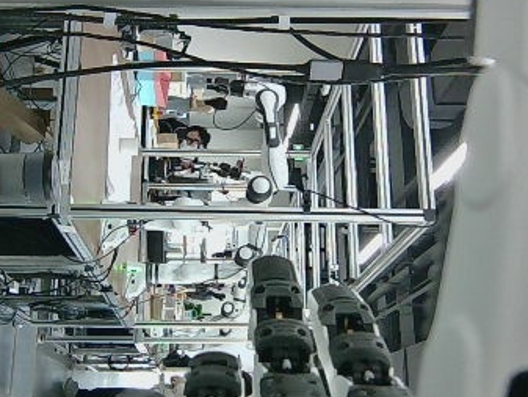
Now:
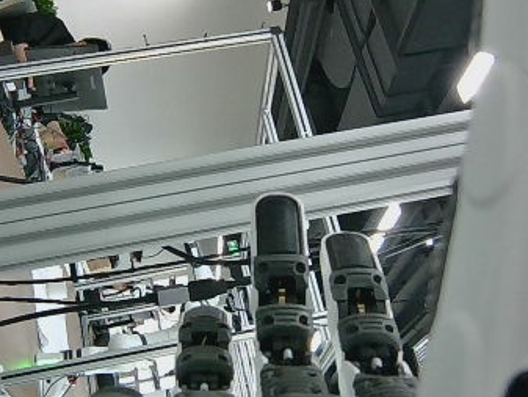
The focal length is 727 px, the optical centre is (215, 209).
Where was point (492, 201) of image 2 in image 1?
on the gripper
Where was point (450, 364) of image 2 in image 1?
on the gripper
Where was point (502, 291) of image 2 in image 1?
on the gripper
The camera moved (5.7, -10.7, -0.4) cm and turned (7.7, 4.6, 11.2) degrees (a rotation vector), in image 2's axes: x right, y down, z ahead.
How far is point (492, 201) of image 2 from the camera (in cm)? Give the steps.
In image 1: it moves with the camera, so can't triangulate
Estimated depth ≈ 9.3 cm
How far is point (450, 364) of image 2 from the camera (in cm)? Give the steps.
In image 1: it moves with the camera, so can't triangulate
Estimated depth ≈ 9.6 cm
